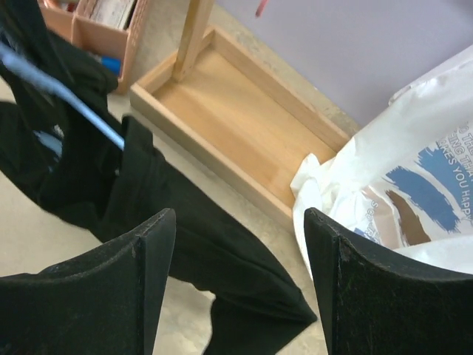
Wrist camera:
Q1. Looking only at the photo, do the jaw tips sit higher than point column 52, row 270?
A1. yep

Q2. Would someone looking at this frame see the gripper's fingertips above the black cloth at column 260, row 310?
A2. yep

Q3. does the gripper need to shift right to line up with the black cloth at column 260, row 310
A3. yep

